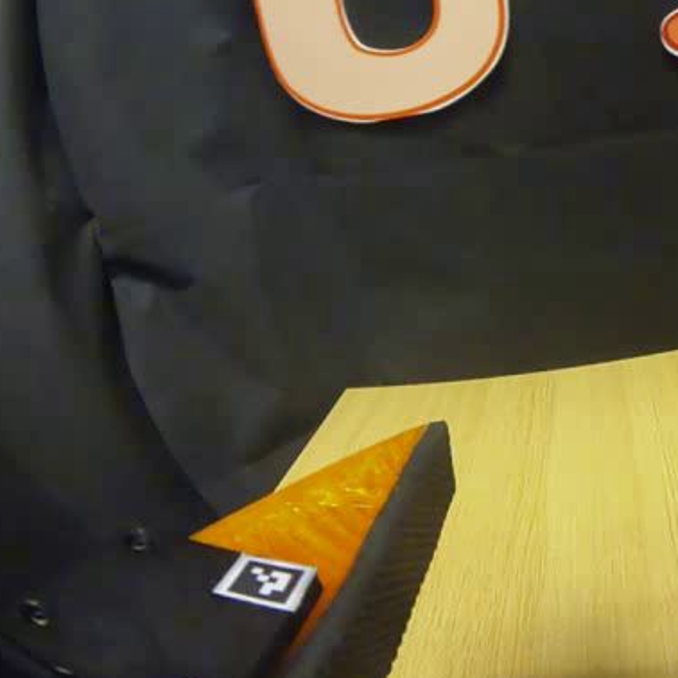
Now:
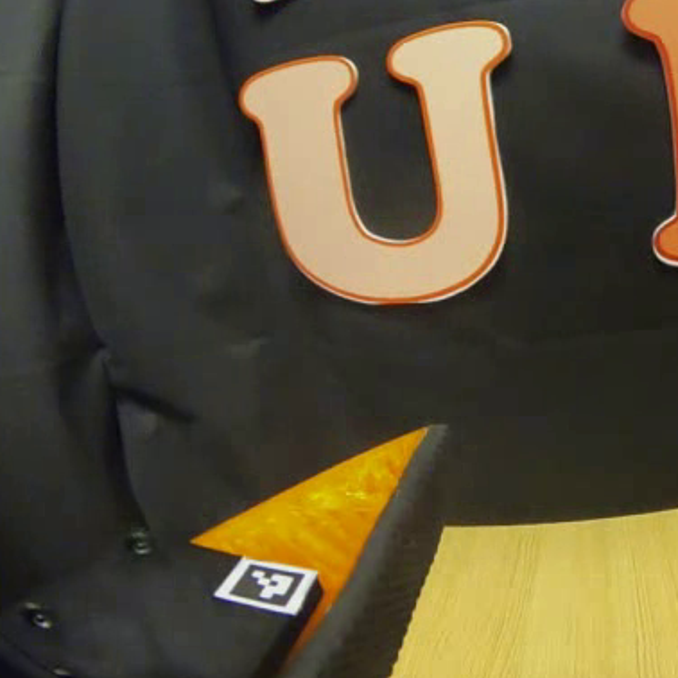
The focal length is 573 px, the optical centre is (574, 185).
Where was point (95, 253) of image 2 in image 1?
[81, 116]
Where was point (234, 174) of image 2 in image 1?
[219, 16]
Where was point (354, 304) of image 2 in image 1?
[349, 125]
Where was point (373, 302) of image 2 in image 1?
[370, 120]
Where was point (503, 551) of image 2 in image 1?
[517, 402]
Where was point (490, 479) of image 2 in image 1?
[501, 309]
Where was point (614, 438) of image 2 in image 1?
[630, 257]
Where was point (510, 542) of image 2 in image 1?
[524, 391]
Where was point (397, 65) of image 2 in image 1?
out of view
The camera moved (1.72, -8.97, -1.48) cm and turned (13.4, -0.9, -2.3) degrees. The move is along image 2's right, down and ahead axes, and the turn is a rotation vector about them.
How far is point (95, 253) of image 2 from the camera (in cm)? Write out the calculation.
In image 1: (81, 116)
Lens distortion: too large to triangulate
Depth by eye ~ 49.3 cm
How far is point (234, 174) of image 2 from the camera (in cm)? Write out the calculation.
In image 1: (219, 16)
Lens distortion: too large to triangulate
Depth by eye ~ 58.9 cm
